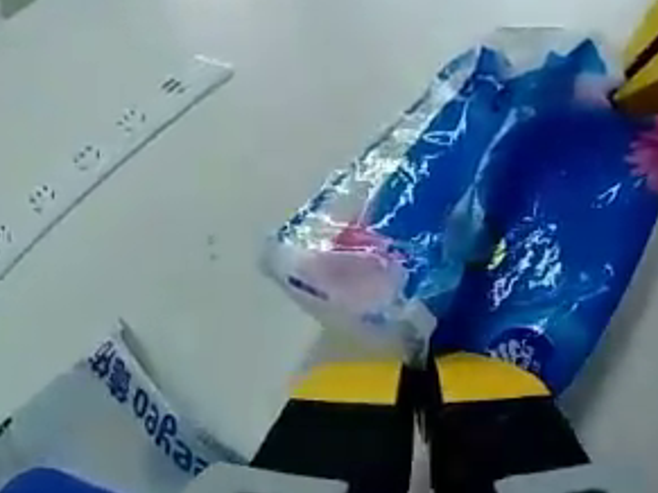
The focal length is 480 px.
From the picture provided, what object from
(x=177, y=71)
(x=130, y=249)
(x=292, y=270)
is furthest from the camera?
(x=177, y=71)

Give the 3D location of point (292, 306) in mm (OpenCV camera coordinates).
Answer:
(-15, 25, 201)

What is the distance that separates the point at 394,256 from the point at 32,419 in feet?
0.565

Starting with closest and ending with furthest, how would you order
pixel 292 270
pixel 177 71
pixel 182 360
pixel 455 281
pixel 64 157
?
1. pixel 455 281
2. pixel 292 270
3. pixel 182 360
4. pixel 64 157
5. pixel 177 71

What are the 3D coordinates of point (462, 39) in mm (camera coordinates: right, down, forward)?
(91, -142, 300)

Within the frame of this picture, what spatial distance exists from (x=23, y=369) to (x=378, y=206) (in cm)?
19.8

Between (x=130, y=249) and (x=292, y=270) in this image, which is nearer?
(x=292, y=270)

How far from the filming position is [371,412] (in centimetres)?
9.0

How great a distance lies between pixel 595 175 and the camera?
5.55 inches

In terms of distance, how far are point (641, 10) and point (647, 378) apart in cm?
31.1

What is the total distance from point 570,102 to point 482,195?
2.09 inches

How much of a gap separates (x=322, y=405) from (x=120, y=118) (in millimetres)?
295

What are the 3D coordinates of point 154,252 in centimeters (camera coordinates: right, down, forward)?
(-8.9, 0.6, 23.4)

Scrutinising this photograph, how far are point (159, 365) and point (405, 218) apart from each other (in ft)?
0.415

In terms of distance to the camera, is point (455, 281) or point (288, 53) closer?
point (455, 281)

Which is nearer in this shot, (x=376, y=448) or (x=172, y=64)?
(x=376, y=448)

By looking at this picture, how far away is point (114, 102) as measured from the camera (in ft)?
1.097

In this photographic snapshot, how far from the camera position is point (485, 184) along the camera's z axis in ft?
0.450

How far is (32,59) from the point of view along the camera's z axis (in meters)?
0.443

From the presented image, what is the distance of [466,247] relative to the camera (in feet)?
0.420

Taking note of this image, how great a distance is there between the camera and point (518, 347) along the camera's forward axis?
0.122m

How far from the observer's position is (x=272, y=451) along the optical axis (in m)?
0.080

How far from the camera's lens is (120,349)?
0.181 metres
